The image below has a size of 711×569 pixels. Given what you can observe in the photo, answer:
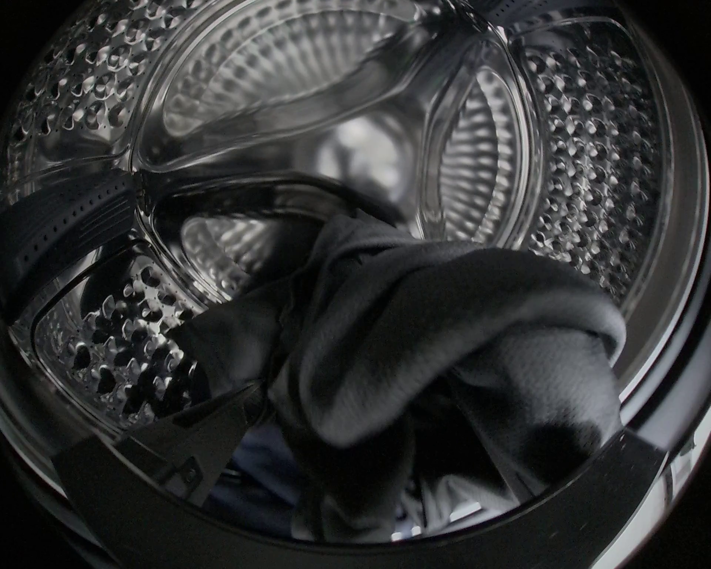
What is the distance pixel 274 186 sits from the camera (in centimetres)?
15.2

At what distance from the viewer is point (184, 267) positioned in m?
0.192

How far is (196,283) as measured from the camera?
0.206 m

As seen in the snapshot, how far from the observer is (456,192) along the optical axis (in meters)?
0.205

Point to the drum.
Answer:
(593, 148)

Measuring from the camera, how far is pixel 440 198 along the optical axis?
185 millimetres

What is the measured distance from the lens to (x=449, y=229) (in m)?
0.228

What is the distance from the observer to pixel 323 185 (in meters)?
0.148
